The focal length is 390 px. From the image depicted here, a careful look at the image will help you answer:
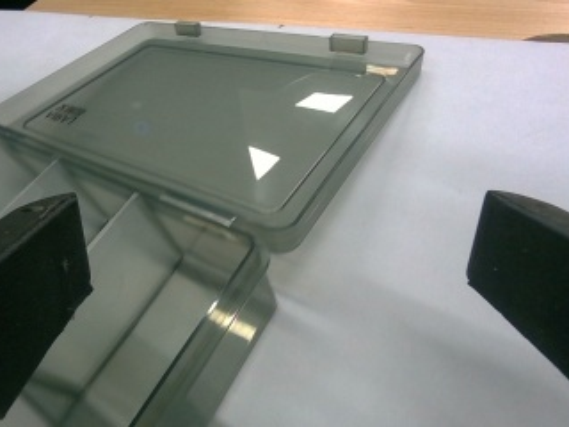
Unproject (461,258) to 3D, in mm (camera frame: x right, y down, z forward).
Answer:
(60, 16, 139)

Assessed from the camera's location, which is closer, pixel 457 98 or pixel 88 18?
pixel 457 98

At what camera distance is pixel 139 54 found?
27.0cm

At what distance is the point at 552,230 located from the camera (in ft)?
0.22

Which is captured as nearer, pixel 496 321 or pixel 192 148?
pixel 496 321

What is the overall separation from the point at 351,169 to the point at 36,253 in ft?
0.40

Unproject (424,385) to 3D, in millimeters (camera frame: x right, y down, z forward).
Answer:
(41, 50, 117)

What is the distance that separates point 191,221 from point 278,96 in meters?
0.12

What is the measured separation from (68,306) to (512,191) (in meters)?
0.15

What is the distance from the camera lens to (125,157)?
0.20 metres

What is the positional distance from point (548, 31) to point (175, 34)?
0.762 ft

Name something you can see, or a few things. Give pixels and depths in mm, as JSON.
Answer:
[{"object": "box", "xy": [123, 274], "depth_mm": 130}, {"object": "lid", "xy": [214, 116], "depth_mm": 212}]

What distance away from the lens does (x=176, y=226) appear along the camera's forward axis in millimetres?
146

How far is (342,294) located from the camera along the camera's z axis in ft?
0.45

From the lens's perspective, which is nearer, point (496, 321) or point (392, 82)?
point (496, 321)

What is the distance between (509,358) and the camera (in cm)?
11.7

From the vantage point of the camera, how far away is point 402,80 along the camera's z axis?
187 mm

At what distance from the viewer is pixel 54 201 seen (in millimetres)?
77
